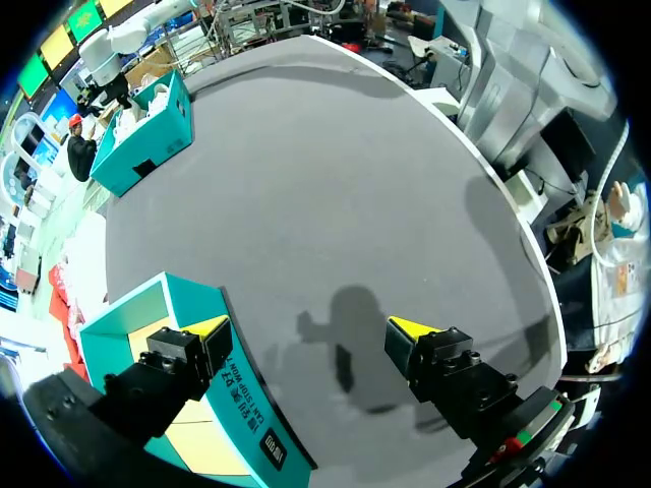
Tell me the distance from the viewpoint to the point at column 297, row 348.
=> around 0.294 meters
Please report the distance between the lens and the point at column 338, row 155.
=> around 0.401 meters
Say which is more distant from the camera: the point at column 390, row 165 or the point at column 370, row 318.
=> the point at column 390, row 165
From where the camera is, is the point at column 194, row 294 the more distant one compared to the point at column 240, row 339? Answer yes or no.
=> no
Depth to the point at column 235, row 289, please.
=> around 0.330 meters
